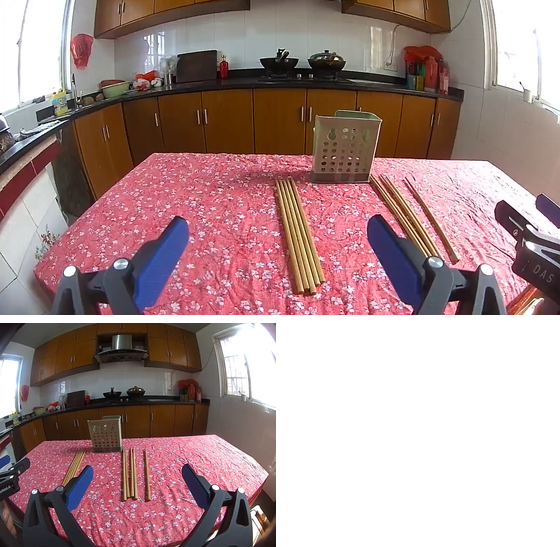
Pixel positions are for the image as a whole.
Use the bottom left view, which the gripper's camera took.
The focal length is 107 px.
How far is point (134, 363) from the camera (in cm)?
177.9
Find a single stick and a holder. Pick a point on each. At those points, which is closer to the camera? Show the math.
Single stick: at (147, 474), depth: about 30.5 cm
Holder: at (105, 436), depth: about 42.2 cm
Depths: 30.5 < 42.2
Closer: single stick
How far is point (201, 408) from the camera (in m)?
1.646
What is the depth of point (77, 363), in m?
1.308
